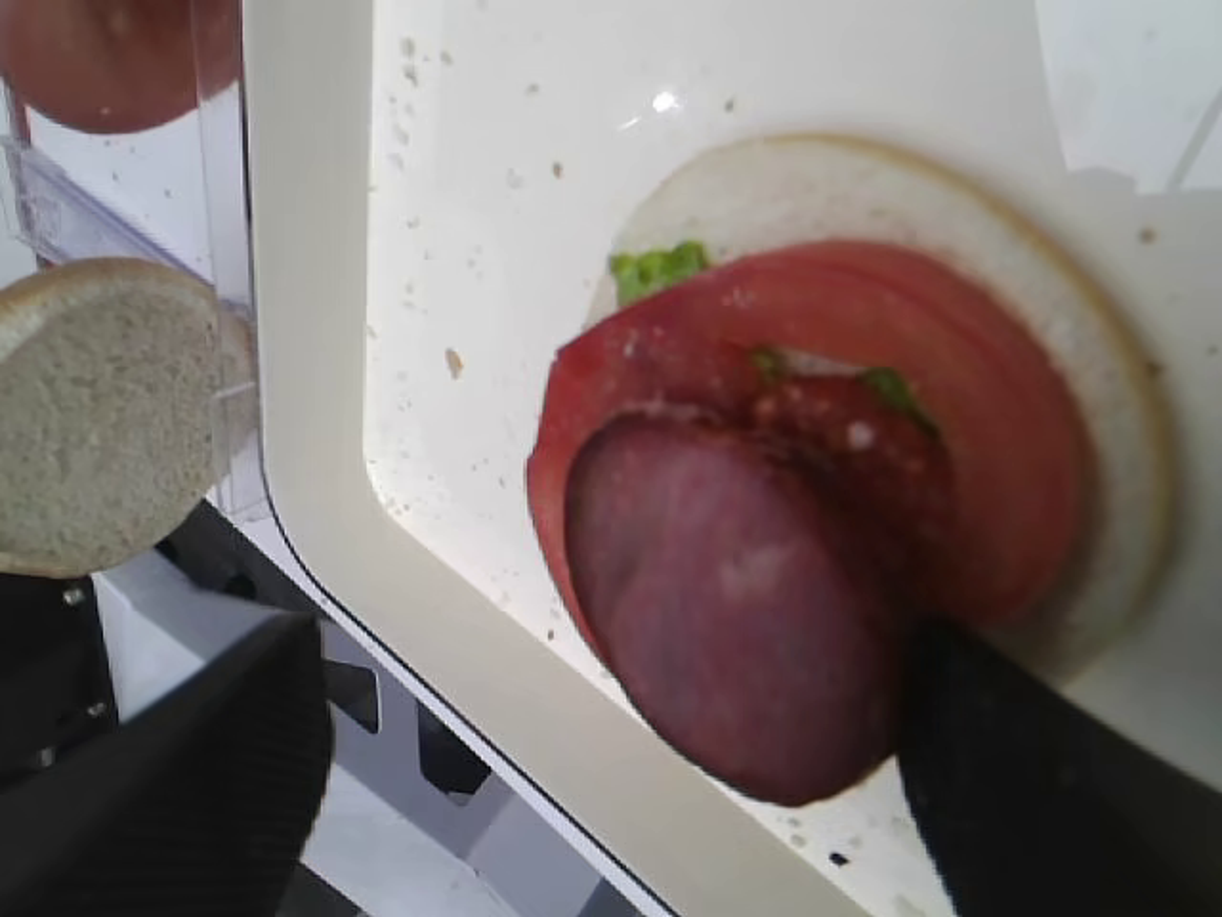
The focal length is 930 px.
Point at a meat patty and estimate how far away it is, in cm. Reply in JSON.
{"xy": [736, 612], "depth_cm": 11.7}
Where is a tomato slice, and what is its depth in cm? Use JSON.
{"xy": [1012, 392], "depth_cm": 10.9}
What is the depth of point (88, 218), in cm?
30.1
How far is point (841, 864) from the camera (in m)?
0.189
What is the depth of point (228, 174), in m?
0.196
